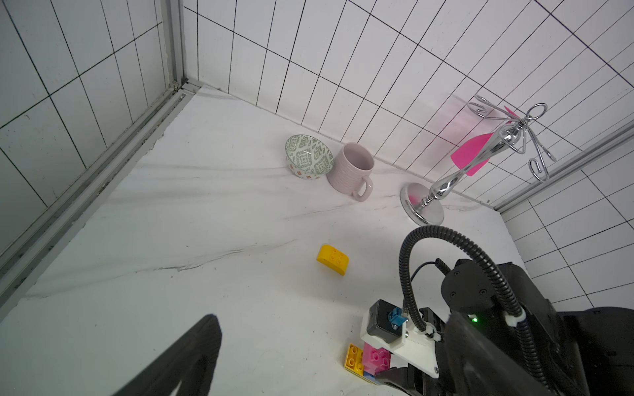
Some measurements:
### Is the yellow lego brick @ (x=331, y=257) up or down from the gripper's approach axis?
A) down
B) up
A)

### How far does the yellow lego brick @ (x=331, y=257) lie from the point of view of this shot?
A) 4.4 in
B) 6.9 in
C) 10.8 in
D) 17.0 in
D)

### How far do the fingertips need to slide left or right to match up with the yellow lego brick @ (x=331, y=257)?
Right: 0.3 in.

